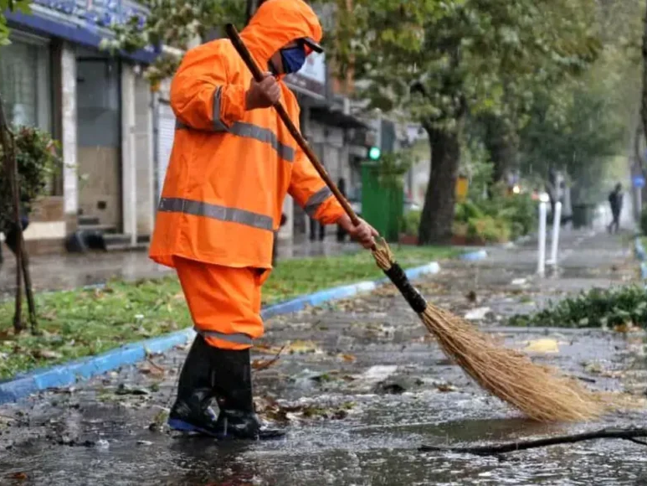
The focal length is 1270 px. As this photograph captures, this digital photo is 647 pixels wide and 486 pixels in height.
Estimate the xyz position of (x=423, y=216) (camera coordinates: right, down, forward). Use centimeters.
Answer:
(242, -64, 3079)

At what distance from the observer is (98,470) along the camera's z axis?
5036 millimetres

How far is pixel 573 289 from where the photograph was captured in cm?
1643

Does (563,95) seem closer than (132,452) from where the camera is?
No

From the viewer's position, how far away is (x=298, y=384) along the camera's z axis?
24.9 ft

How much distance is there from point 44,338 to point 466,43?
1081 centimetres

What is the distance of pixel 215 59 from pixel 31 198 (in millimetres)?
4611

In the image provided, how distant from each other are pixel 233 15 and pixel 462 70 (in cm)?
784

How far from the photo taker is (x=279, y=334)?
10.6 metres

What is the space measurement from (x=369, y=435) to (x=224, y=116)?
63.8 inches

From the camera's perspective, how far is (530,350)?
9.29m

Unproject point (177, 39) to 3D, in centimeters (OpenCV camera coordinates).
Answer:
(-206, -287, 1801)

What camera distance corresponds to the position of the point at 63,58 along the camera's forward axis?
23.0 meters

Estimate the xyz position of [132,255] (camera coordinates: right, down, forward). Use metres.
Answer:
(-3.45, 0.23, 23.02)

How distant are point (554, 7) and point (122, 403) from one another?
15.0 m

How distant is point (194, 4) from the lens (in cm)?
1672

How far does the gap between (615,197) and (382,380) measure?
49366mm

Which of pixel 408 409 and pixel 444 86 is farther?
pixel 444 86

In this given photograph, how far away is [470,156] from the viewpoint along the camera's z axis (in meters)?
37.8

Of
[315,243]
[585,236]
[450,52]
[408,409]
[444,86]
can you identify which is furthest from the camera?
[585,236]

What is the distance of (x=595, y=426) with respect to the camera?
5.99 meters

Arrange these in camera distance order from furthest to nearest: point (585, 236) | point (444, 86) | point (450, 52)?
point (585, 236), point (444, 86), point (450, 52)

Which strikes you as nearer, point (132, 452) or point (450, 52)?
point (132, 452)
